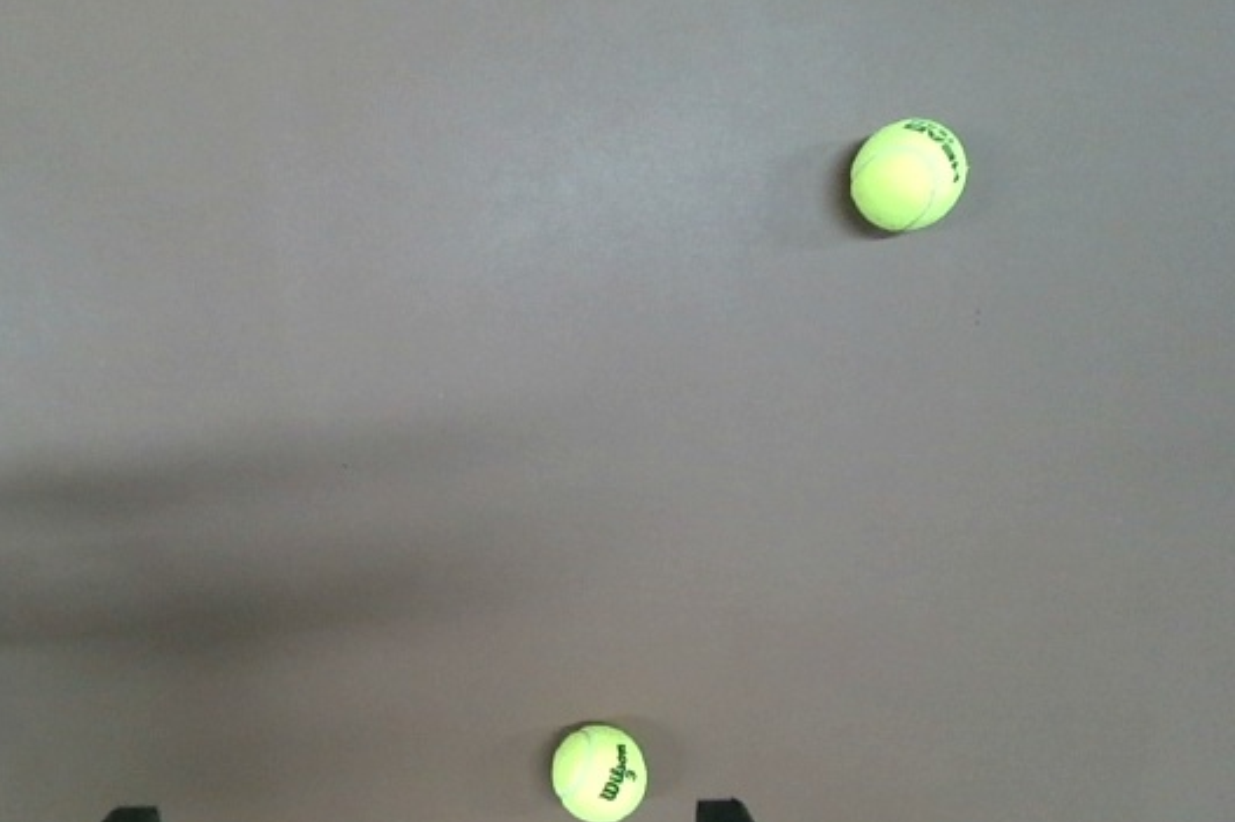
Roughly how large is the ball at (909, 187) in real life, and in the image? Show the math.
True size ≈ 6.5 cm
Endpoints: (909, 120), (909, 230)
Size in pixels = 230 - 120 = 110 px
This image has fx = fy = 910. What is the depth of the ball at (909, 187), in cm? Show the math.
Distance from the camera = focal length * true size / size in pixels = 910 * 6.5 / 110 = 53.8 cm
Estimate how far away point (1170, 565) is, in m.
0.653
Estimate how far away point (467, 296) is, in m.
0.619
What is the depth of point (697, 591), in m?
0.663
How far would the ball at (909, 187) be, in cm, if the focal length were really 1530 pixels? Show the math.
Distance from the camera = focal length * true size / size in pixels = 1530 * 6.5 / 110 = 90.4 cm
